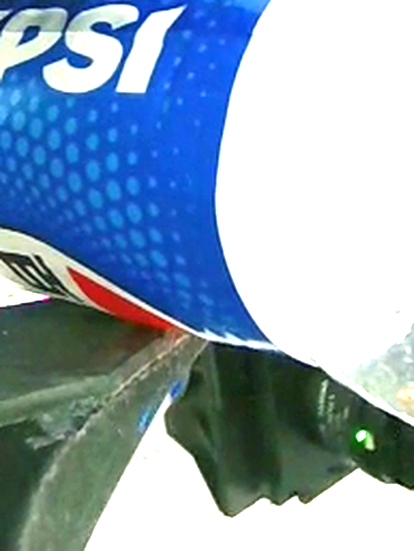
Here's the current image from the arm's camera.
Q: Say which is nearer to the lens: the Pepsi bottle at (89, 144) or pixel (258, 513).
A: Pepsi bottle at (89, 144)
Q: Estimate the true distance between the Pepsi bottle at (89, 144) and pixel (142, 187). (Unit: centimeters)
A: 0.9
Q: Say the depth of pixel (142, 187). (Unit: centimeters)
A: 9.4
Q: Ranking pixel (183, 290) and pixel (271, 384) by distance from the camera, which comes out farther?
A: pixel (271, 384)
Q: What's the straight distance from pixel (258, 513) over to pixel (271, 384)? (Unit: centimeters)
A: 17.4
